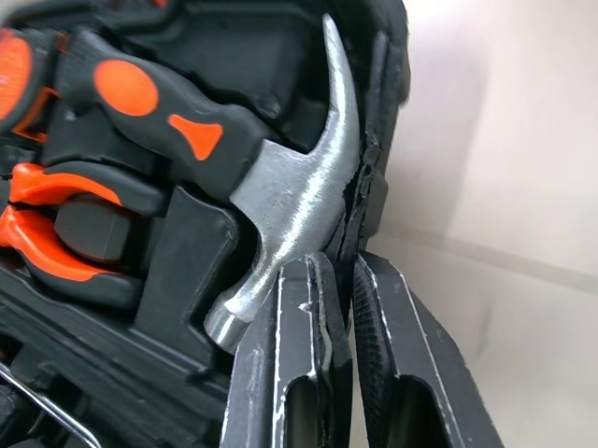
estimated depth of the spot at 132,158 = 12.1 cm
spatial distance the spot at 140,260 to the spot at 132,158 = 3.4 cm
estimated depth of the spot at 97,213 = 12.4 cm
